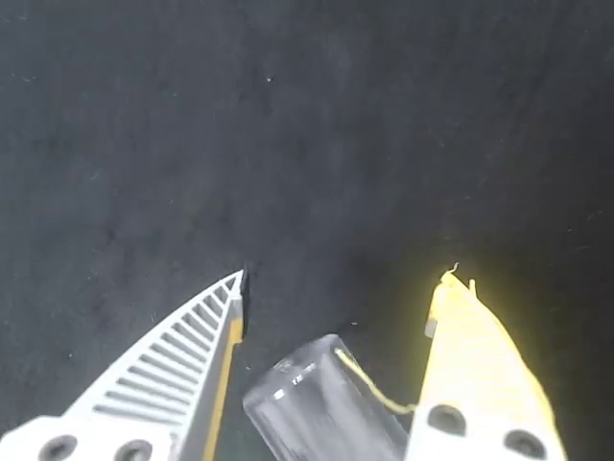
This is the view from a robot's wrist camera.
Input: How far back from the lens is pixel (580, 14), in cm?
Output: Looks like 16.5 cm.
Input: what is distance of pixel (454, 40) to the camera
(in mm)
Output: About 172 mm.
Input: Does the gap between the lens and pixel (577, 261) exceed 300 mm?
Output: Nope
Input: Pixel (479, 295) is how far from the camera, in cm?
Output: Roughly 16.5 cm.
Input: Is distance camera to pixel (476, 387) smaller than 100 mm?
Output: Yep
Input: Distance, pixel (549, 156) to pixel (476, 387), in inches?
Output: ~4.5 in
